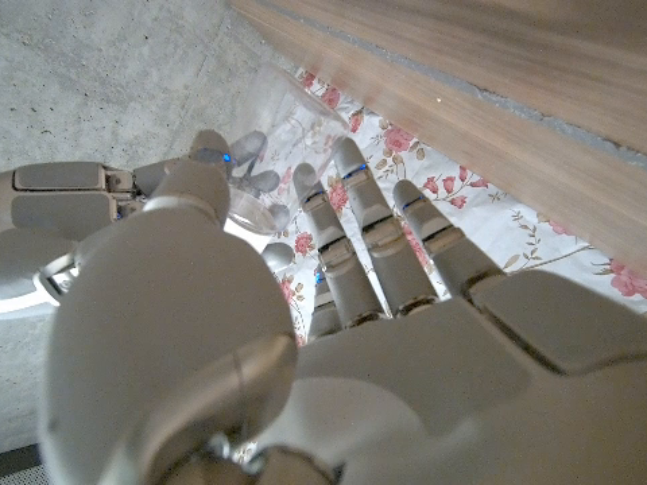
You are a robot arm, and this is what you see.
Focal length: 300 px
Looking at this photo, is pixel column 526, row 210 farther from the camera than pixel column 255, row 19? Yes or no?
no
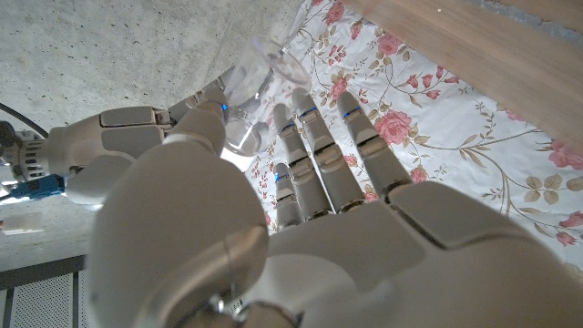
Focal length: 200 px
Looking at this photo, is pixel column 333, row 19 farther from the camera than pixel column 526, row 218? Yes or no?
yes
